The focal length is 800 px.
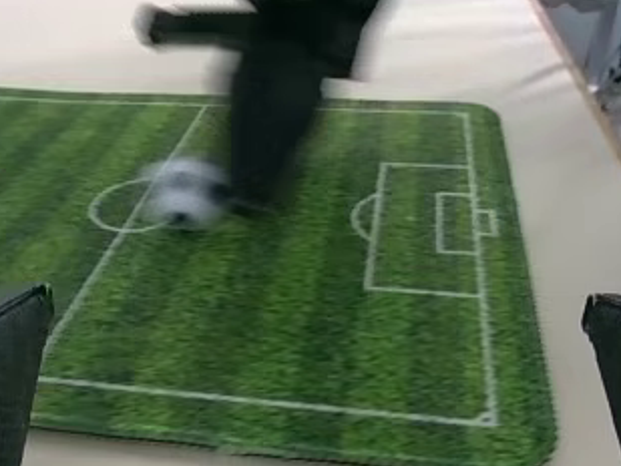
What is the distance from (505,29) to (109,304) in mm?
298

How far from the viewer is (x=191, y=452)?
16.2 cm

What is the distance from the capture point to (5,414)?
0.274 ft

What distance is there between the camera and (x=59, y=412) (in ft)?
0.56

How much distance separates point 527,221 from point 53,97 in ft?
0.69

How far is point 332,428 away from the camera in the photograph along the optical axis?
0.17 meters

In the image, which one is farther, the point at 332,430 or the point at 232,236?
the point at 232,236

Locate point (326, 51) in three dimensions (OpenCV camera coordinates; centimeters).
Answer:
(0.5, -5.6, 24.7)

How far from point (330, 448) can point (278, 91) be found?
4.65 inches

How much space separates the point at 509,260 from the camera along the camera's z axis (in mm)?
224

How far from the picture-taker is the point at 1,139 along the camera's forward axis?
303 mm

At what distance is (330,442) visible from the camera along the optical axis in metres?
0.16

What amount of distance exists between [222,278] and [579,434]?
98mm

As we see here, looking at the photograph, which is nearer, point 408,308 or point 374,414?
point 374,414

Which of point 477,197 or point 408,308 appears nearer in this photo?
point 408,308

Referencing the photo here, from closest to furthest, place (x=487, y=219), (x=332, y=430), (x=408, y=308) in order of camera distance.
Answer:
(x=332, y=430)
(x=408, y=308)
(x=487, y=219)

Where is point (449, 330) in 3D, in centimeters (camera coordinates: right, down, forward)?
(3.3, 2.4, 19.5)

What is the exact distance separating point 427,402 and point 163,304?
0.07 m

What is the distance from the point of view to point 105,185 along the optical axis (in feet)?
0.87

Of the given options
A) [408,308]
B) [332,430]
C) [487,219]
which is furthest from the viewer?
[487,219]

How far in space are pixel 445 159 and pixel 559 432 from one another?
0.432ft

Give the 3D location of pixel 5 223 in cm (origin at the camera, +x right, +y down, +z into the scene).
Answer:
(-9.6, -0.3, 24.3)

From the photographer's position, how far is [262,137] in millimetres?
233
